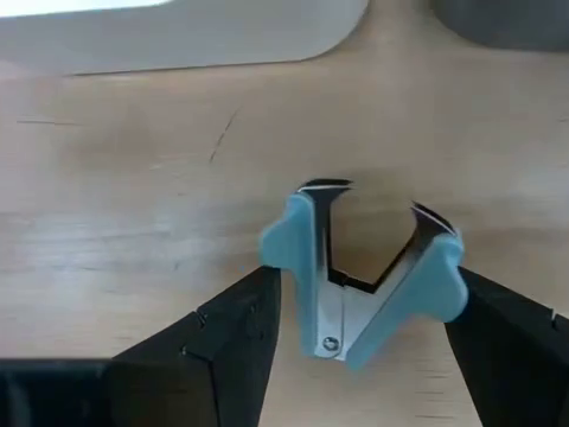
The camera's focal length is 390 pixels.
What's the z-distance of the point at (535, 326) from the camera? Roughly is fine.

6 centimeters.

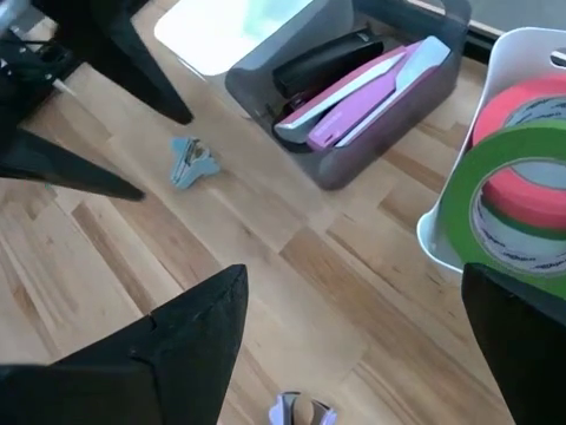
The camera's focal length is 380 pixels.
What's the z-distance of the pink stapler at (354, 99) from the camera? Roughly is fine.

36 centimeters.

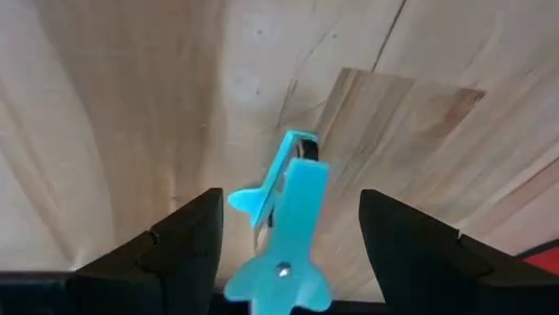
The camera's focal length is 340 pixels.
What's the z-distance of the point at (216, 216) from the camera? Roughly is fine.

9 centimeters.

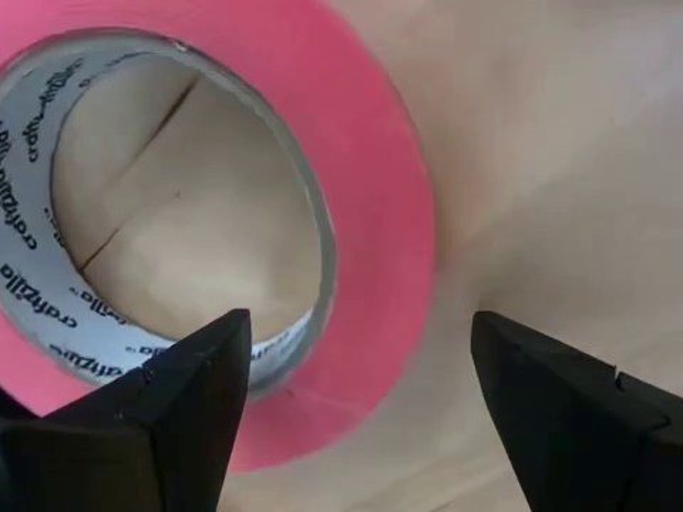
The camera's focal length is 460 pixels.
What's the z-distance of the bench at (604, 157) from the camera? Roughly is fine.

10 centimeters.

